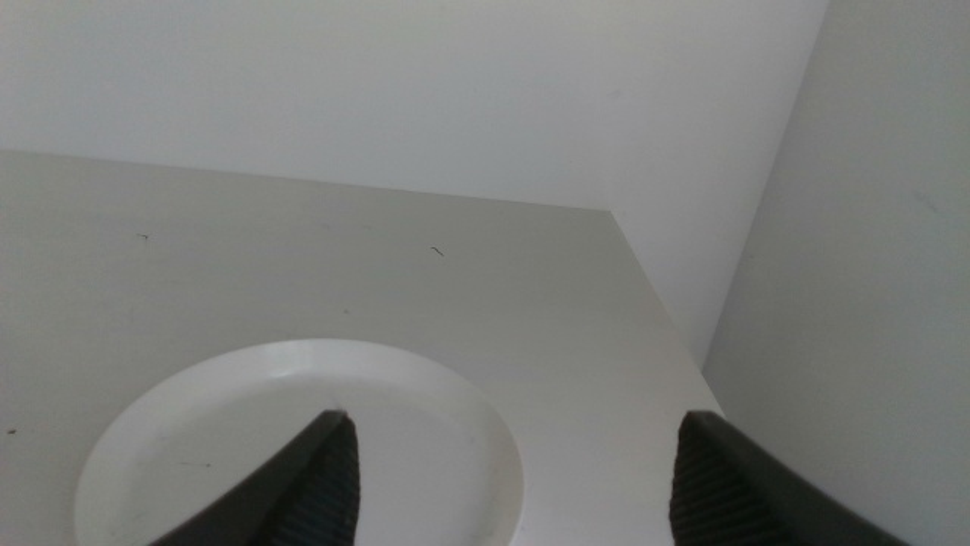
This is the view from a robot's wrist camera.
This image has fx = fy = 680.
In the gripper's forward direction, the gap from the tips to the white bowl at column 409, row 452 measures 189 mm.
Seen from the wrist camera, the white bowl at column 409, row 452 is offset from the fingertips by 45 mm to the left.
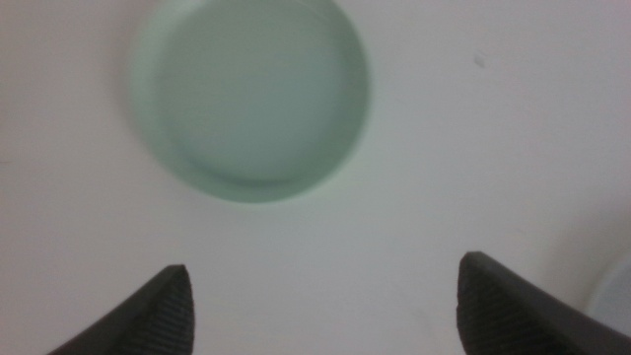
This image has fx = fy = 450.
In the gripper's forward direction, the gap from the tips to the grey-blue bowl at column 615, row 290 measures 181 mm.
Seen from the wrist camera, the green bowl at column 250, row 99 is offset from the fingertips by 56 mm to the left.
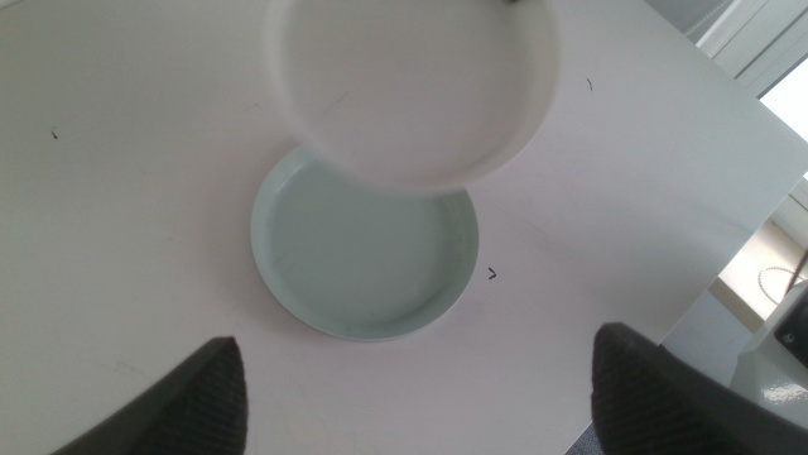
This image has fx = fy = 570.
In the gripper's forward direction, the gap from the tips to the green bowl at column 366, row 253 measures 344 mm.
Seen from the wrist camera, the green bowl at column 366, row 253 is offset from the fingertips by 35 mm to the left.
